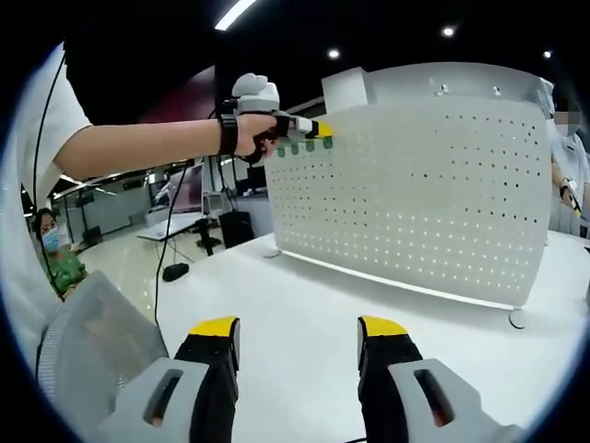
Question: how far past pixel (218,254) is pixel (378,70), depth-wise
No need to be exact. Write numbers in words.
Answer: One thousand three hundred forty-eight millimetres

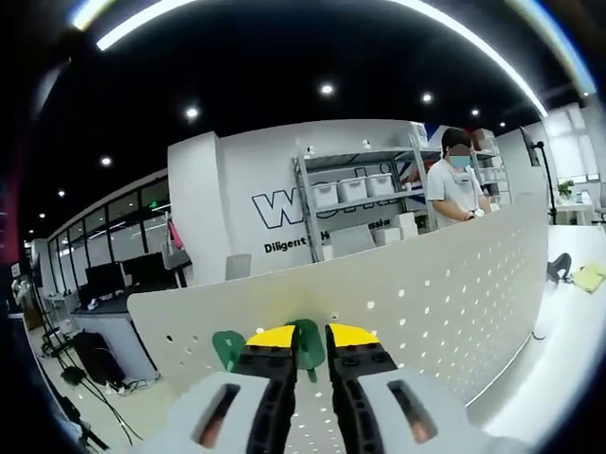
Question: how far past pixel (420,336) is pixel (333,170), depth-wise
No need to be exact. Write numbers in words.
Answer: Two thousand four hundred eighty-three millimetres

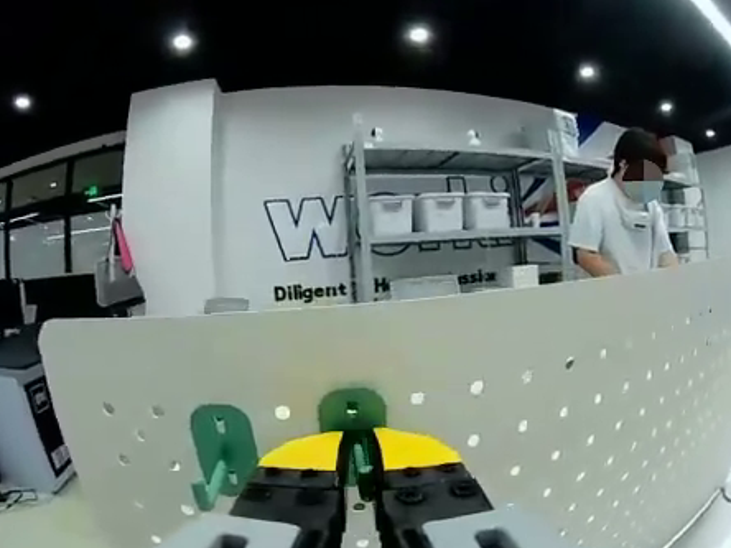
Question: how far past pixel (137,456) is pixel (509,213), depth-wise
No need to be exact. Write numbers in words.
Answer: Two thousand six hundred fifty-one millimetres

